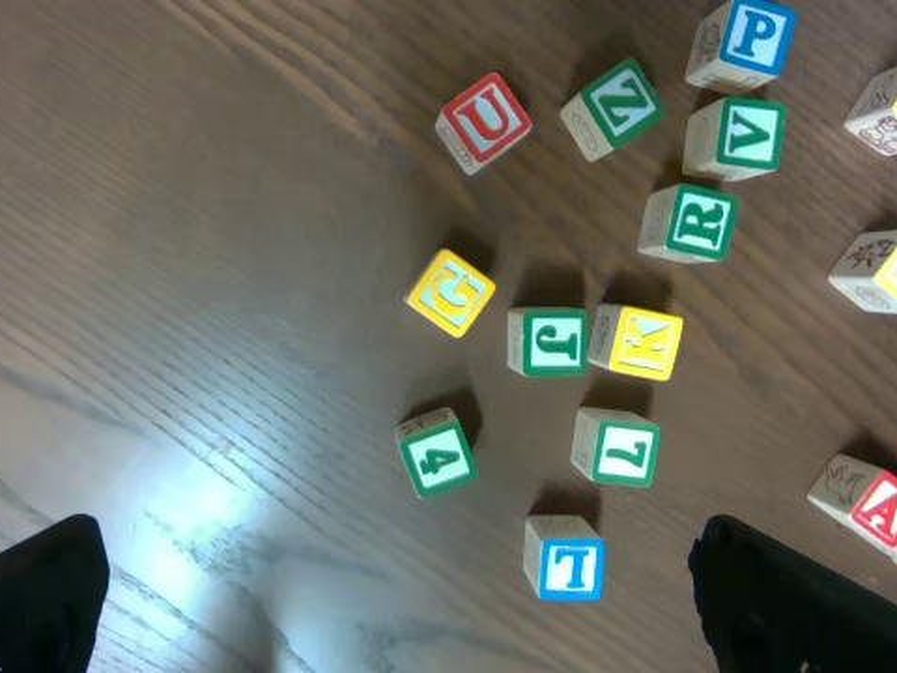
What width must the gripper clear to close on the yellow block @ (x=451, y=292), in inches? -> Looks like 1.2 inches.
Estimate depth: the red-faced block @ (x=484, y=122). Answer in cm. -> The camera is 26.5 centimetres from the red-faced block @ (x=484, y=122).
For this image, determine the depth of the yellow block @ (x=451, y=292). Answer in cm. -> I'd say 27.0 centimetres.
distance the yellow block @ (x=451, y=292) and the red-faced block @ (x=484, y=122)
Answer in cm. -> Estimated: 7.5 centimetres.
